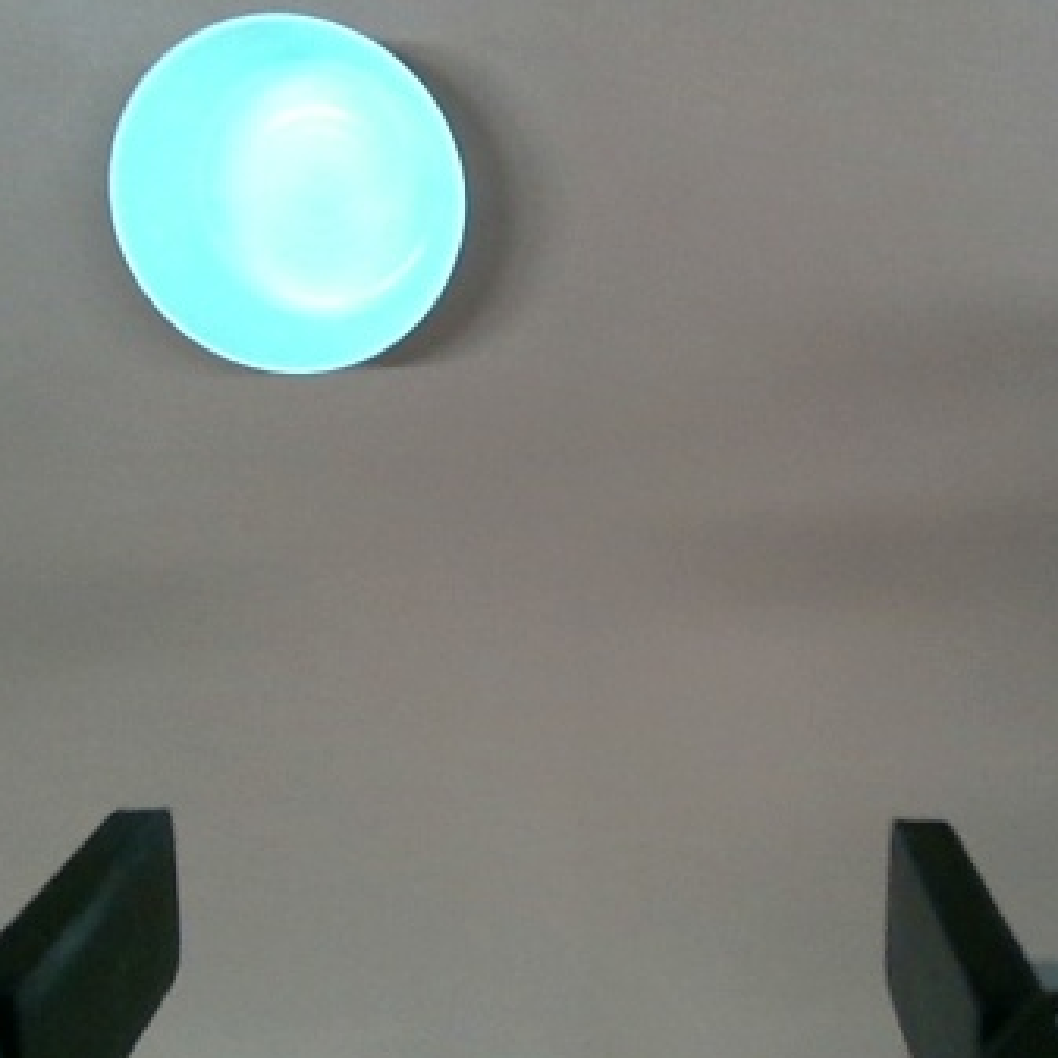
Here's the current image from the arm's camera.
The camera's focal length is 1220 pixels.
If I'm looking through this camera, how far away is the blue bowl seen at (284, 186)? 17.3 in.
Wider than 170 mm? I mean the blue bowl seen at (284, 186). No.
